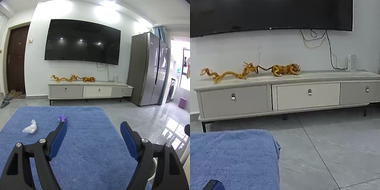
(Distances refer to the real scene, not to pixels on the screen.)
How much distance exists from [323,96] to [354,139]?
0.479 meters

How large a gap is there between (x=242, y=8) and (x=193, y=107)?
1040mm

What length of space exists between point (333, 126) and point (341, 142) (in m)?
0.275

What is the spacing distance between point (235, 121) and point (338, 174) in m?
1.133

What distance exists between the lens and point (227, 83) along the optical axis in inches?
65.30

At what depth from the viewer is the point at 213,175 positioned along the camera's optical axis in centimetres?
43.7

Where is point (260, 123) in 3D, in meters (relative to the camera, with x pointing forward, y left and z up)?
(1.844, 0.227, -0.254)

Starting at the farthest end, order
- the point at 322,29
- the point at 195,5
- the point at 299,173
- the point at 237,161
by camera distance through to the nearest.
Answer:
the point at 322,29
the point at 195,5
the point at 299,173
the point at 237,161

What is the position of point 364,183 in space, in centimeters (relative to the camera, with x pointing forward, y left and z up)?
(101.8, -44.0, -48.9)

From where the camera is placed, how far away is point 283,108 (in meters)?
1.783

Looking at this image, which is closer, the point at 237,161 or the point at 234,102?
the point at 237,161

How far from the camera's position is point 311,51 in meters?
1.972

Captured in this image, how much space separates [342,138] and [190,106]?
1464 millimetres

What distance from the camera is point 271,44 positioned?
1888 mm

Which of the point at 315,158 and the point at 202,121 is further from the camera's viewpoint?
the point at 202,121

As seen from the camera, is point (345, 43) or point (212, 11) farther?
point (345, 43)

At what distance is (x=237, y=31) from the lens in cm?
176.0

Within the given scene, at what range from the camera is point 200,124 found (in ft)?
6.171

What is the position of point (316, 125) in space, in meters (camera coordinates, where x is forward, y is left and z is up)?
(1.786, -0.280, -0.266)

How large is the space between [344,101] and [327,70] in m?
0.387

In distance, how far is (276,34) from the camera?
187.1 centimetres

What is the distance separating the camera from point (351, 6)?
182.7 centimetres

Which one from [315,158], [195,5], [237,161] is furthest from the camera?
[195,5]
